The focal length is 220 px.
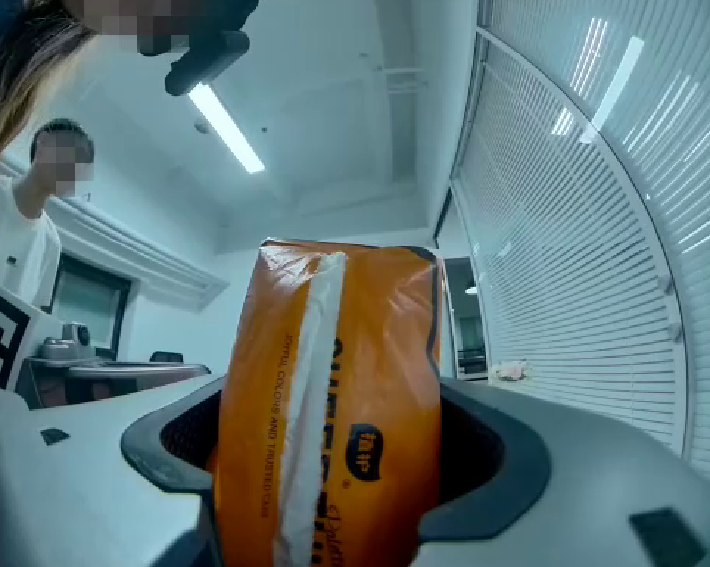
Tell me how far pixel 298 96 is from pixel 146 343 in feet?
10.514

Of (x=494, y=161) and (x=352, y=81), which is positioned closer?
(x=494, y=161)

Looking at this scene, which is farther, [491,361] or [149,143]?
[149,143]

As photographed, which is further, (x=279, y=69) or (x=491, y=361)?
(x=279, y=69)

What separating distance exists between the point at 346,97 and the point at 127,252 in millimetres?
2775

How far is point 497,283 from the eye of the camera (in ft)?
3.811

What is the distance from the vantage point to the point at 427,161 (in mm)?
2090

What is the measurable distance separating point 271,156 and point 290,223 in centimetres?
93.9

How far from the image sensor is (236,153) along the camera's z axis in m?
1.669

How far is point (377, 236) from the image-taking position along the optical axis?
8.807ft

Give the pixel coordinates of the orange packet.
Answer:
(333, 433)

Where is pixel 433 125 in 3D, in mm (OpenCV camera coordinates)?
(716, -1342, 1638)

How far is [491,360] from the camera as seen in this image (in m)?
1.234

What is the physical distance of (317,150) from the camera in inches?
97.32

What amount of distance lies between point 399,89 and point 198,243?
3128 millimetres

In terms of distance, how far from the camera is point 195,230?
8.624 ft

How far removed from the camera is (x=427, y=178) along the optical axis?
7.300ft

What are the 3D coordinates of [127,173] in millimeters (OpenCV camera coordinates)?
(-2454, -1186, 1520)
